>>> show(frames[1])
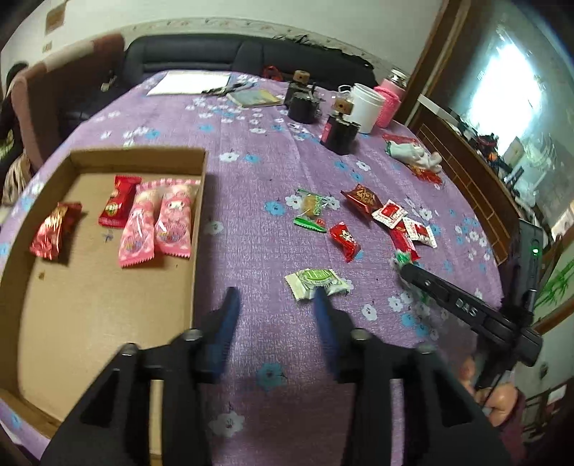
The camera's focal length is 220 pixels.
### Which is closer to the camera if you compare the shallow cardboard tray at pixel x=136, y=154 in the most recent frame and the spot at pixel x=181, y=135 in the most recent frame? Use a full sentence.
The shallow cardboard tray at pixel x=136, y=154 in the most recent frame and the spot at pixel x=181, y=135 in the most recent frame differ in depth, and the closer of them is the shallow cardboard tray at pixel x=136, y=154 in the most recent frame.

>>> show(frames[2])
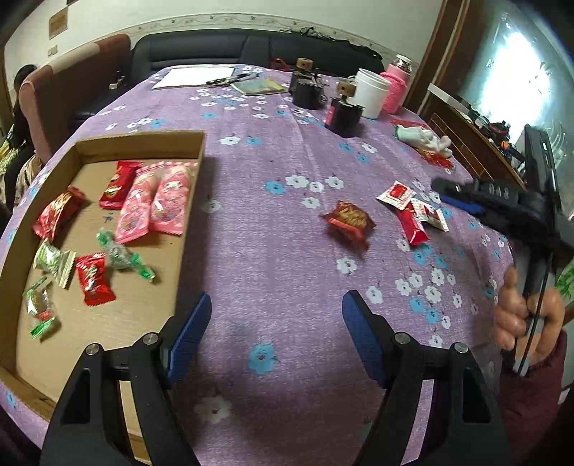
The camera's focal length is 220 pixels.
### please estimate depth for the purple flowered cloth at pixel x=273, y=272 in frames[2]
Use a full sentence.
Seen from the camera, the purple flowered cloth at pixel x=273, y=272 in frames[2] lies at a depth of 0.179 m.

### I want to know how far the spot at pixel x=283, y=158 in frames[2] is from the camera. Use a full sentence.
The scene depth at the spot at pixel x=283, y=158 in frames[2] is 0.269 m.

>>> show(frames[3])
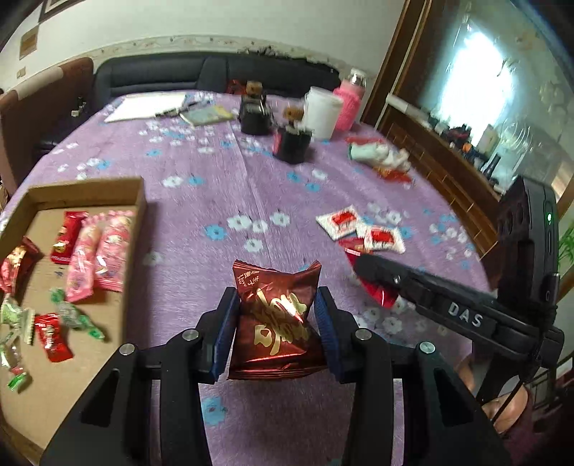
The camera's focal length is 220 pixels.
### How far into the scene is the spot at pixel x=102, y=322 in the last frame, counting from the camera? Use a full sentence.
The spot at pixel x=102, y=322 in the last frame appears at a camera distance of 0.130 m.

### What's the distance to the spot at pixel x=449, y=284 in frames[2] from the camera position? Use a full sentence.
The camera sees the spot at pixel x=449, y=284 in frames[2] at a depth of 0.201 m.

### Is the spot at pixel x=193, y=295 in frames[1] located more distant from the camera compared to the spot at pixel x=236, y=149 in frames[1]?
no

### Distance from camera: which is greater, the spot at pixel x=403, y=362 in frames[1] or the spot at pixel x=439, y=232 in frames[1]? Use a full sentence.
Measured from the camera, the farther of the spot at pixel x=403, y=362 in frames[1] and the spot at pixel x=439, y=232 in frames[1] is the spot at pixel x=439, y=232 in frames[1].

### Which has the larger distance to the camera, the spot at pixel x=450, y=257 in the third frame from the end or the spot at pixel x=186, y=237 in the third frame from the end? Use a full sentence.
Of the spot at pixel x=450, y=257 in the third frame from the end and the spot at pixel x=186, y=237 in the third frame from the end, the one sitting further away is the spot at pixel x=450, y=257 in the third frame from the end.

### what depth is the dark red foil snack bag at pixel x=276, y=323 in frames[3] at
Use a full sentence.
The distance between the lens and the dark red foil snack bag at pixel x=276, y=323 in frames[3] is 0.100 m.

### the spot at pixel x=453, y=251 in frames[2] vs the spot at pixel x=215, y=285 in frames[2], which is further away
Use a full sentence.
Of the spot at pixel x=453, y=251 in frames[2] and the spot at pixel x=215, y=285 in frames[2], the one with the larger depth is the spot at pixel x=453, y=251 in frames[2].

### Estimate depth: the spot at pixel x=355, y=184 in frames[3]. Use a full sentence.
By my estimate, the spot at pixel x=355, y=184 in frames[3] is 0.350 m from the camera.

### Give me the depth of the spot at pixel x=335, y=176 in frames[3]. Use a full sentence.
The spot at pixel x=335, y=176 in frames[3] sits 0.351 m from the camera.

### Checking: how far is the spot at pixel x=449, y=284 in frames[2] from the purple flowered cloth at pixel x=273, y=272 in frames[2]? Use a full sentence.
The direct distance between the spot at pixel x=449, y=284 in frames[2] and the purple flowered cloth at pixel x=273, y=272 in frames[2] works out to 0.214 m.

